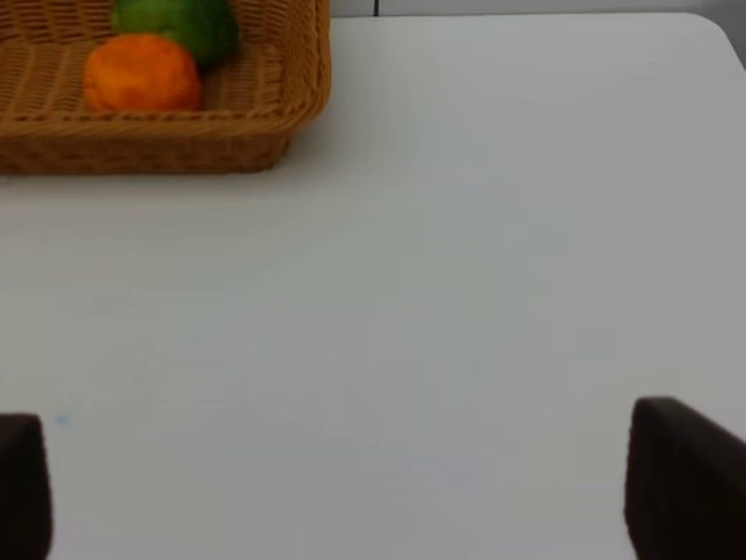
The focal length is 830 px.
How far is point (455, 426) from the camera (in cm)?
43.1
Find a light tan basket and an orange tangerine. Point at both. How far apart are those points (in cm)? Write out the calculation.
Light tan basket: pixel (108, 146), depth ≈ 52.3 cm
Orange tangerine: pixel (143, 71), depth ≈ 54.9 cm
Difference across the image ≈ 5.5 cm
Depth difference = 54.9 − 52.3 = 2.6 cm
Straight-line distance = √(difference across the image² + depth difference²) = √(5.5² + 2.6²) = 6.1 cm
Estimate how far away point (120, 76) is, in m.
0.544
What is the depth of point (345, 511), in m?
0.399
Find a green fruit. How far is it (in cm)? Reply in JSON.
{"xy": [180, 16], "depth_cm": 58.2}
